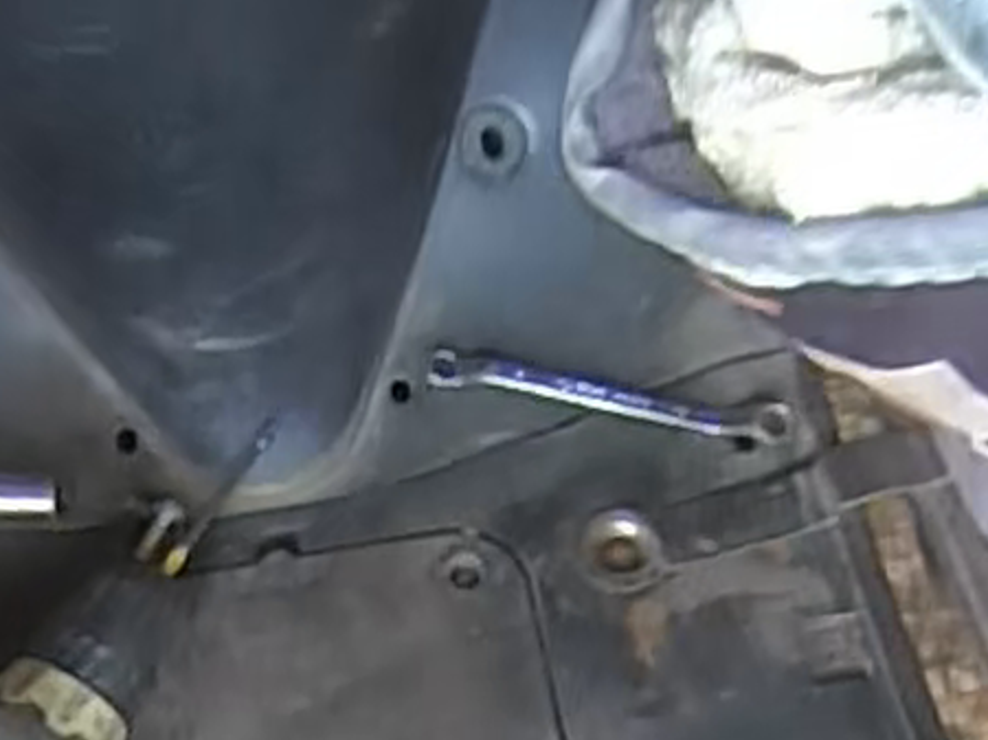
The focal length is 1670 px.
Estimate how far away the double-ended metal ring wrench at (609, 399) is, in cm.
64.1
